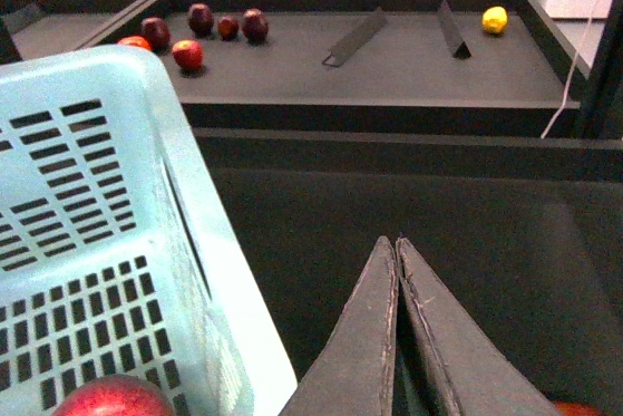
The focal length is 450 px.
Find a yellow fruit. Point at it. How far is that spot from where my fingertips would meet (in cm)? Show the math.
Where the fingertips would meet: at (391, 254), depth ≈ 10.0 cm
Yellow fruit: at (496, 18), depth ≈ 128.0 cm
Ahead = object depth - fingertip depth = 128.0 - 10.0 = 118.0 cm
Right of the fingertips ≈ 39.7 cm
Down from the fingertips ≈ -41.8 cm
Straight-line distance = √(ahead² + right² + down²) = √(118.0² + 39.7² + (-41.8)²) = 131.3 cm
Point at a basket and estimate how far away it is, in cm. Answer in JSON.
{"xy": [78, 218], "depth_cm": 36.8}
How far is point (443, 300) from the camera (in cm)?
7.7
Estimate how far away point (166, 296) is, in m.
0.382
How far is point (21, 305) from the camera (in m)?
0.370
